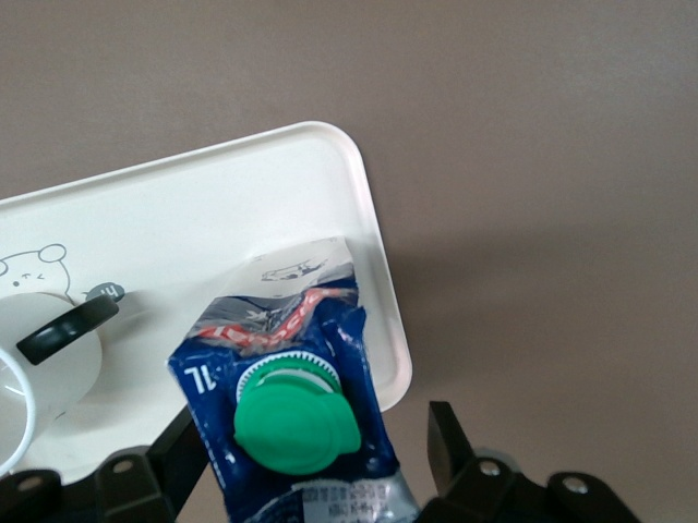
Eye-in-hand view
How far away from the viewer does the spot at pixel (x=344, y=204) sit? Round it. Tell me briefly. Roughly 30 cm from the viewpoint.
What distance separates the milk at (x=290, y=398) from the camera? Round it. Tell me briefly. 11 cm.
Work out how far the spot at pixel (x=369, y=182) is from the camera's viewpoint. Round it. Tell me briefly. Around 30 cm.
For the log: distance between the spot at pixel (x=676, y=481) and the milk at (x=290, y=398)? Round it. Tell me briefly. ~42 cm
I need the depth offset of the spot at pixel (x=676, y=481) relative to the spot at pixel (x=2, y=149), please. Round it. Tell me briefly. The spot at pixel (x=676, y=481) sits 9 cm further back.
Distance of the spot at pixel (x=336, y=465) from the lens? Round it. Tell me briefly. I'd estimate 12 cm.
The spot at pixel (x=394, y=131) — depth? Round it. Tell me briefly. Looks like 30 cm.
